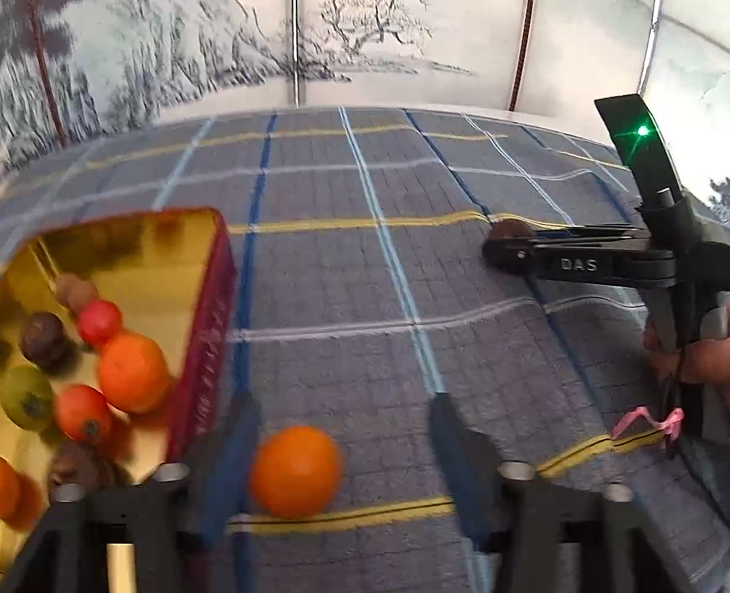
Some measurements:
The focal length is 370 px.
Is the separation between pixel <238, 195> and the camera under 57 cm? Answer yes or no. Yes.
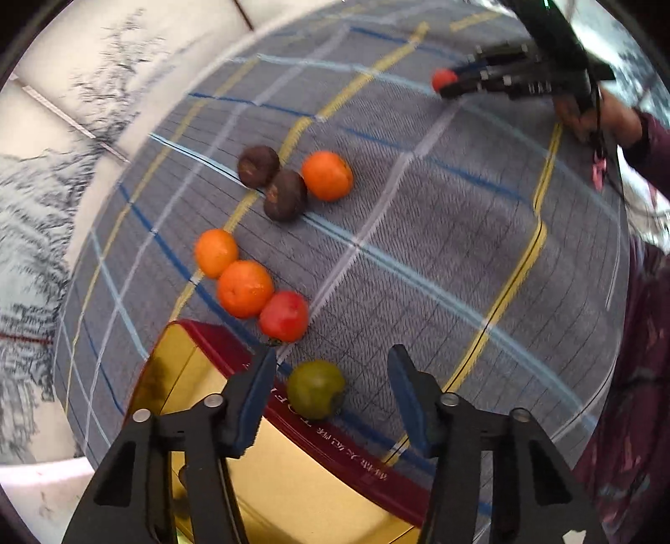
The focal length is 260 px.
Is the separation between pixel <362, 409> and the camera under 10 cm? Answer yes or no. No.
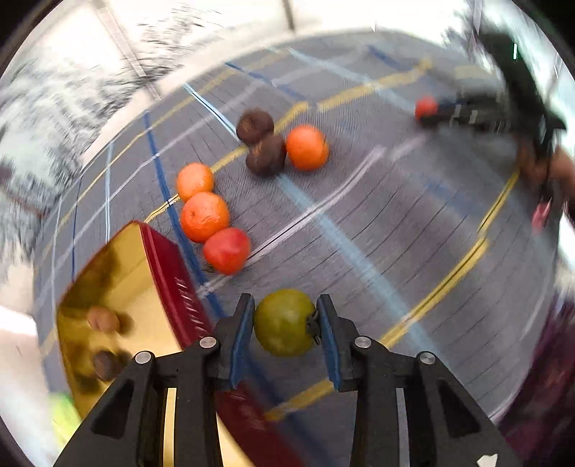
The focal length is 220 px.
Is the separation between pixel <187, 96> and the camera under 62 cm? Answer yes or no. Yes.
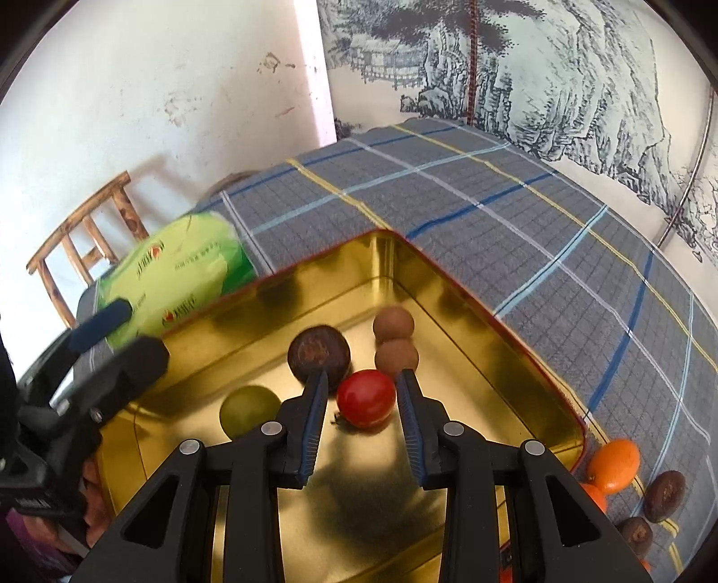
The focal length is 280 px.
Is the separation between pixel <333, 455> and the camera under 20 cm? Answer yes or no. Yes.
